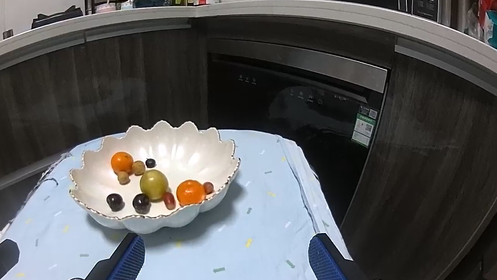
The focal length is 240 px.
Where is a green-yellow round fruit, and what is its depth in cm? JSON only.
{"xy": [153, 183], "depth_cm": 36.3}
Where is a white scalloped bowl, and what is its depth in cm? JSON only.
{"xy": [185, 153], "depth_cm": 47.2}
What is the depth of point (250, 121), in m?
0.722
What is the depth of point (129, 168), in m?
0.429
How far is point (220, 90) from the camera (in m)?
0.771
